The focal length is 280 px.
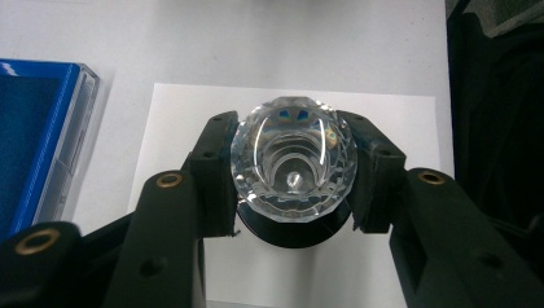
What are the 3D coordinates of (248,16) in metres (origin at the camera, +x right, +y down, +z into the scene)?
(-0.014, -0.080, 0.163)

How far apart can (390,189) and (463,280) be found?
3.4cm

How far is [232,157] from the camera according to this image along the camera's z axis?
0.083 meters

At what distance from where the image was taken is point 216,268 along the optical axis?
0.126m

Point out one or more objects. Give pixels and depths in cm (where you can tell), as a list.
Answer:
- clear glass knob (293, 166)
- small white sheet (193, 108): 14.9 cm

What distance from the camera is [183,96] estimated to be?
151 mm

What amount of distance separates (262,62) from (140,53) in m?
0.070

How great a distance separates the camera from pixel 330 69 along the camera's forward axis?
0.495 feet

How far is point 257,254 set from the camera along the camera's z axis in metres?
0.127

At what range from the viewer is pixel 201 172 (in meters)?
0.077

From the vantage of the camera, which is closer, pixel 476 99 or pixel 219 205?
pixel 219 205

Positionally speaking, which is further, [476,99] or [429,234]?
[476,99]

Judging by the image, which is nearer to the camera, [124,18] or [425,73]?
[425,73]

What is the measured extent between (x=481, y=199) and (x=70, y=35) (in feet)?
0.851

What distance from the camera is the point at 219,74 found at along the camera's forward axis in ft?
0.503

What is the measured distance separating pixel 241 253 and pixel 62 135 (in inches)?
4.06

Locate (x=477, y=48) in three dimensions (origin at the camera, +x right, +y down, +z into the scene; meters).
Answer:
(0.156, -0.080, 0.211)

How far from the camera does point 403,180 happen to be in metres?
0.077
